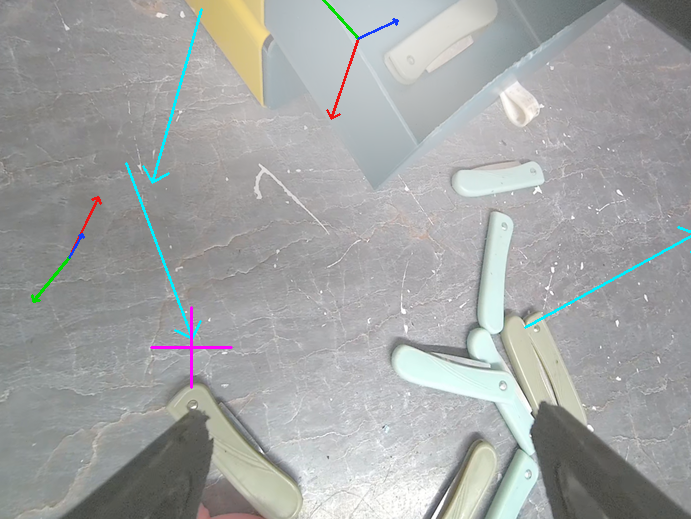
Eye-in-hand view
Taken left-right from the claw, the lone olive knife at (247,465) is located 0.076 meters to the left.
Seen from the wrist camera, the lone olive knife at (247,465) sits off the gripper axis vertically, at 0.116 meters down.
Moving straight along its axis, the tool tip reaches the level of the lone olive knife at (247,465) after 0.062 meters.
